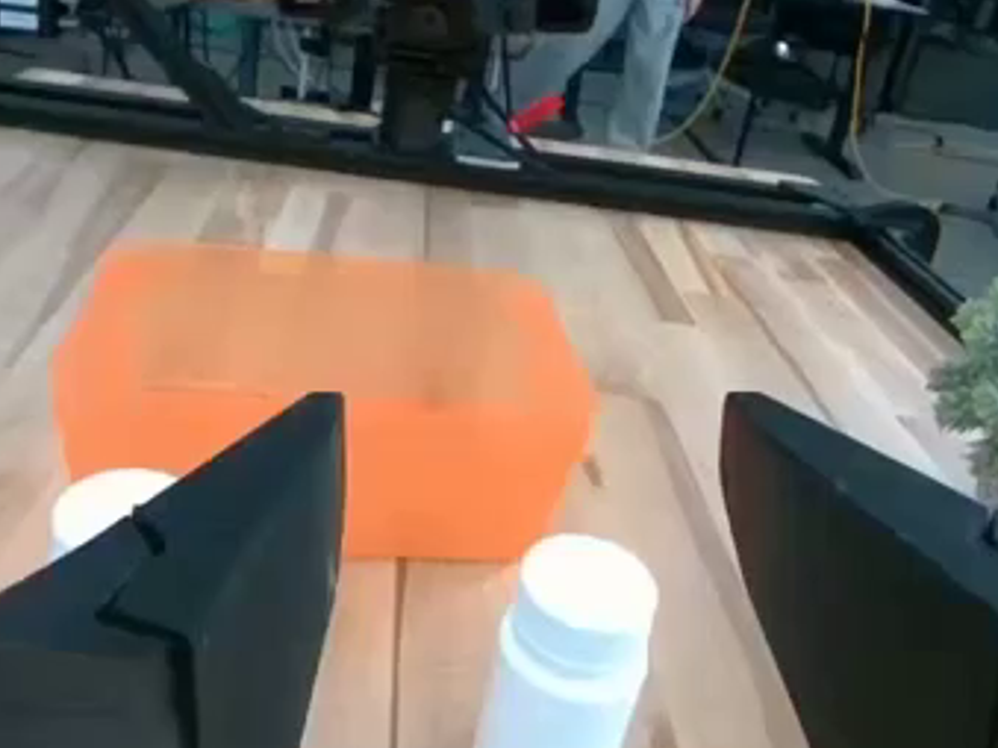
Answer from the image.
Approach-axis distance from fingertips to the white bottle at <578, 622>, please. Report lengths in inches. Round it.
about 4 in
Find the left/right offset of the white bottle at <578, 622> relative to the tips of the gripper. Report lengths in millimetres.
17 mm right
